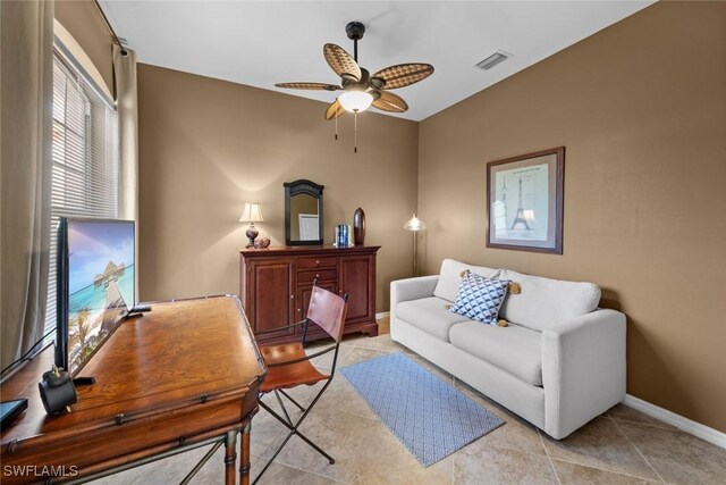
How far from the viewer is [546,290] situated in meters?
2.54

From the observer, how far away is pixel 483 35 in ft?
8.24

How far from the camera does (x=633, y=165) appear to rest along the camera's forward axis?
2291 millimetres

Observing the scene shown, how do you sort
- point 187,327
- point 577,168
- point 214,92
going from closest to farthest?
point 187,327 < point 577,168 < point 214,92

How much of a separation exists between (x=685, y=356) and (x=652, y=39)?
7.34 feet

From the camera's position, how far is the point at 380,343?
136 inches

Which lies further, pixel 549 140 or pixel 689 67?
pixel 549 140

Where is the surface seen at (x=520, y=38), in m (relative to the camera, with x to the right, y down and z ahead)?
(1.32, -1.72, 2.54)

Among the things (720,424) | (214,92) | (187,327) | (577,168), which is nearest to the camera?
(187,327)

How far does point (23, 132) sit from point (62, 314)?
85 cm

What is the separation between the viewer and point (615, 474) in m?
1.66

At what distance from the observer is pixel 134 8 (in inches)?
87.7

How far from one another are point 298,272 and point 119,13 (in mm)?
2539

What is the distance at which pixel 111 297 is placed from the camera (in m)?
1.36

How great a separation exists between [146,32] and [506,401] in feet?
13.3

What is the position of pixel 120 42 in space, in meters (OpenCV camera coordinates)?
(-2.11, -1.74, 2.63)

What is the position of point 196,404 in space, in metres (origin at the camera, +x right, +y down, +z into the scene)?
(-0.49, 0.48, 0.90)

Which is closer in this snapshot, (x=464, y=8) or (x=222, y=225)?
(x=464, y=8)

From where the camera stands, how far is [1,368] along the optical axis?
3.63ft

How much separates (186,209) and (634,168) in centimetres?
404

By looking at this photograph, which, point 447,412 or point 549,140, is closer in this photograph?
point 447,412

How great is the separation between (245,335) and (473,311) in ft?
6.74

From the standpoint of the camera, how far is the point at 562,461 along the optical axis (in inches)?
68.9
